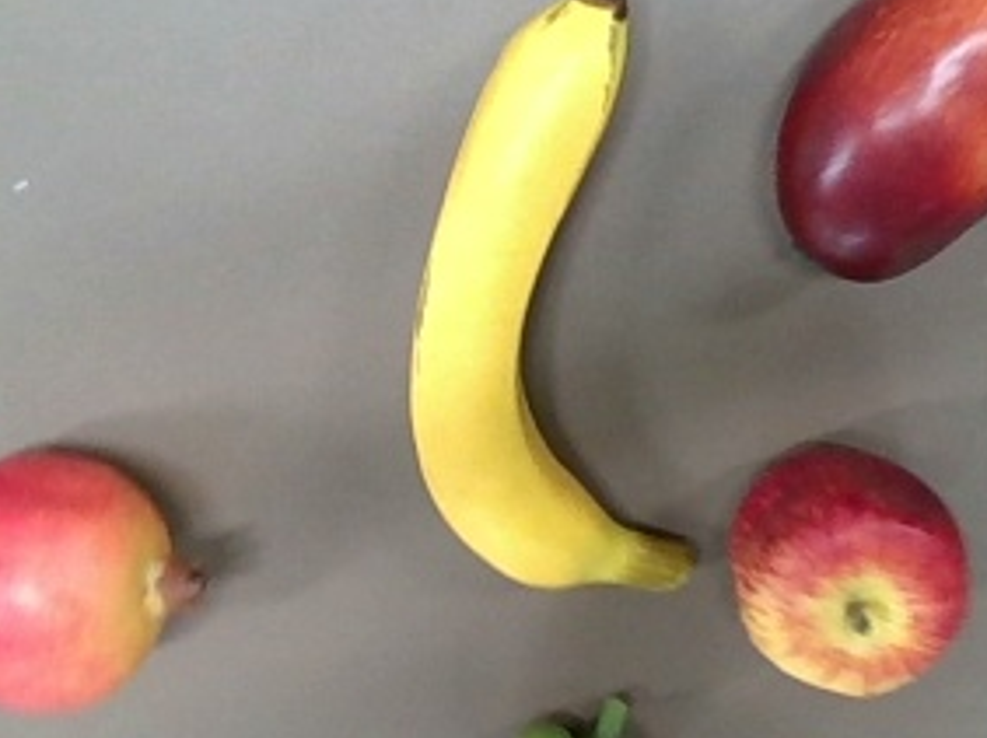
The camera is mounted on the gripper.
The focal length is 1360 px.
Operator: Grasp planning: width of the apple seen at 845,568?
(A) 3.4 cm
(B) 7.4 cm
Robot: B
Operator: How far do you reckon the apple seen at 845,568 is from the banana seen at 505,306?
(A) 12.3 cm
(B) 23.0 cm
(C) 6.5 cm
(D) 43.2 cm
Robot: A
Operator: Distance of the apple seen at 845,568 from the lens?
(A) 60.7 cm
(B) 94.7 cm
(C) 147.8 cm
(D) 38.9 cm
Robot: D
